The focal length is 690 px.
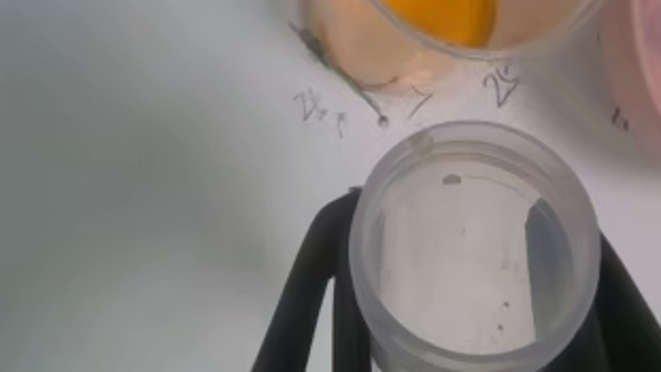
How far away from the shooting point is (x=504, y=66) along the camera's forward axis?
0.938 ft

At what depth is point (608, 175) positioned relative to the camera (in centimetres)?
29.1

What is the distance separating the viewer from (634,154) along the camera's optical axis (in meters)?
0.292

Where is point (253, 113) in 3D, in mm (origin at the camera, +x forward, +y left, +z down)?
(278, 29, -28)

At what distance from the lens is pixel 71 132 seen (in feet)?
0.892

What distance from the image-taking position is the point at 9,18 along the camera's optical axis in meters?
0.270

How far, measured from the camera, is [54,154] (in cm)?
27.1

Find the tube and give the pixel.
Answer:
[468, 288]

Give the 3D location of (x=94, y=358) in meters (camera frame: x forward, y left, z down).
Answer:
(0.274, 0.092, 0.068)

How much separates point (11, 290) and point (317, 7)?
0.160 meters

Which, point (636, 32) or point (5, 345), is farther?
point (5, 345)

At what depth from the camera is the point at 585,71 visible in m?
0.289

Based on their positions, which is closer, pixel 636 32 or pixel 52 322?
pixel 636 32

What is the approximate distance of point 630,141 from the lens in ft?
0.958

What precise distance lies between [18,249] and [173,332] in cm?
6.5

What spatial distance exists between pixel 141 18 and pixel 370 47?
87mm

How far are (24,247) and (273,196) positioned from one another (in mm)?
95
